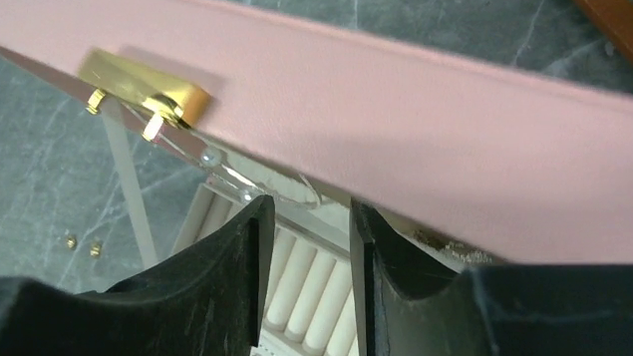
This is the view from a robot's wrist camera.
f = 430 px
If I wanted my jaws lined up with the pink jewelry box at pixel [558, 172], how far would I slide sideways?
Right by 46 mm.
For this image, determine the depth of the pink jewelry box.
74 mm.
